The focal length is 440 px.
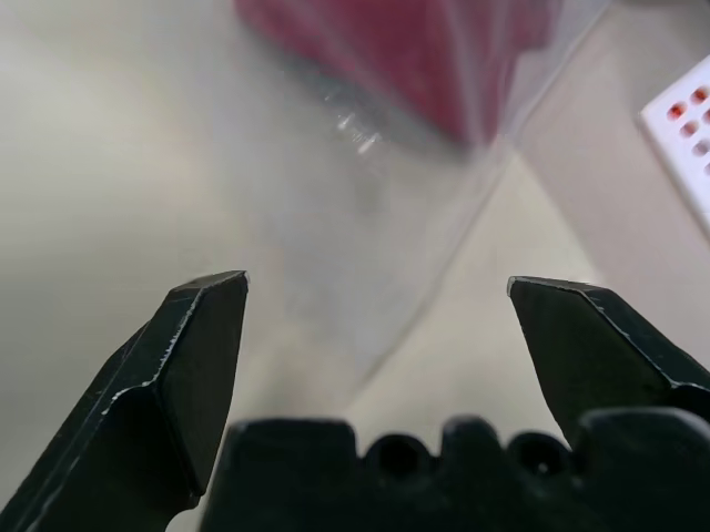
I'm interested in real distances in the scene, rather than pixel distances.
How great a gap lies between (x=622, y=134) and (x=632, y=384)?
0.308 m

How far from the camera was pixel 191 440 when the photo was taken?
0.212 ft

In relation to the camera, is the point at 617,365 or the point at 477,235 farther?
the point at 477,235

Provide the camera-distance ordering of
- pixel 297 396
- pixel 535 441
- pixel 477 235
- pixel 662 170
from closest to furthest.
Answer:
pixel 535 441
pixel 297 396
pixel 477 235
pixel 662 170

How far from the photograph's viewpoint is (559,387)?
0.271 ft

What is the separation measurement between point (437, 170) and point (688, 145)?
0.614 feet

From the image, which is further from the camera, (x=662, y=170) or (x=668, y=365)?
(x=662, y=170)

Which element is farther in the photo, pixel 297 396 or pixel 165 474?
pixel 297 396

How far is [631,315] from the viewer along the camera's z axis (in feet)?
0.225

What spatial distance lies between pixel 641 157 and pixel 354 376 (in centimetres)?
27.2

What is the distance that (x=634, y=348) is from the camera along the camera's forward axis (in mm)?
63

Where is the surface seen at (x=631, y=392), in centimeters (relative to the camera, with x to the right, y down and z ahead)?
(4.1, 1.9, 6.3)

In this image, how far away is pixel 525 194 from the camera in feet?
0.784

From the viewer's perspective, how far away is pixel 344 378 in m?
0.157

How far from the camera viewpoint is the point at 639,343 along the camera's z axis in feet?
0.208

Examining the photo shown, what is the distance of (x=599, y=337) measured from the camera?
70 mm

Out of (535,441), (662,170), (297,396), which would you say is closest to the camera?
(535,441)

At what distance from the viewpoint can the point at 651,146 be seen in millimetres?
296

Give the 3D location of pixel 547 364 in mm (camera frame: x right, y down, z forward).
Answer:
(39, 20, 87)

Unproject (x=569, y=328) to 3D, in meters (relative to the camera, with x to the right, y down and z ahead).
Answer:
(0.039, 0.011, 0.078)

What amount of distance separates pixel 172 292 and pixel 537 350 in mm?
73

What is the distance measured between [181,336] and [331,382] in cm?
9.6

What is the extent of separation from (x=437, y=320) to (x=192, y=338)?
125mm
